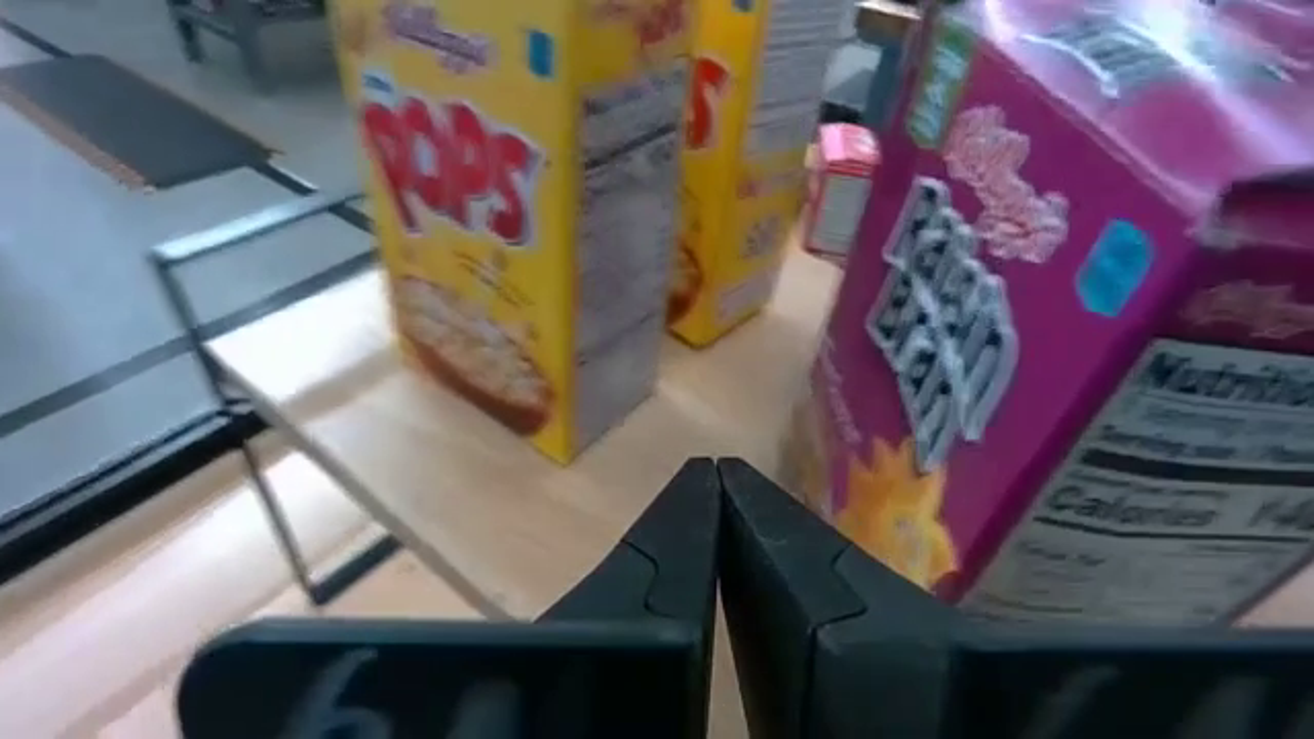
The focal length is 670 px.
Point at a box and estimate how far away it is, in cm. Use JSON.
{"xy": [518, 95], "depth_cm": 12.9}
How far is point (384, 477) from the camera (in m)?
0.18
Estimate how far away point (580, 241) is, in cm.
14.4
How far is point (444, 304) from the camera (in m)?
0.18
